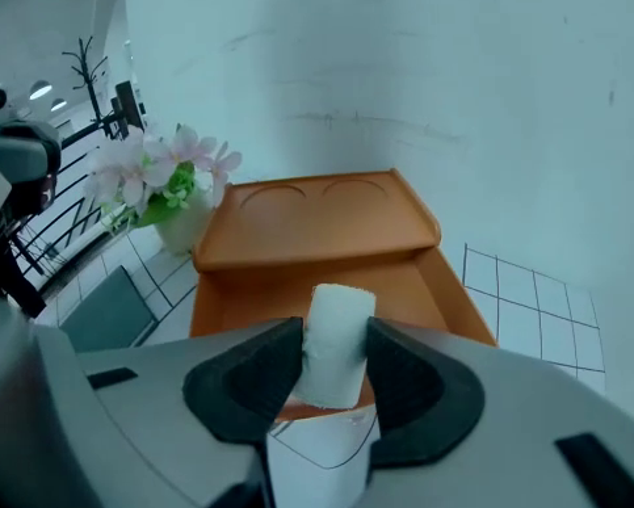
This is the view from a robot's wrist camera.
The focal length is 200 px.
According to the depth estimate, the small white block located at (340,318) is 4.6 in from the camera.
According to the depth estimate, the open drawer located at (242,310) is 8.5 in from the camera.
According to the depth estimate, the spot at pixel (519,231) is 7.8 in from the camera.
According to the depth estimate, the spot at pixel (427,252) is 8.0 in from the camera.
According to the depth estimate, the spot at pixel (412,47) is 5.4 in from the camera.
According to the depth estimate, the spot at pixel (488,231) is 9.0 in from the camera.
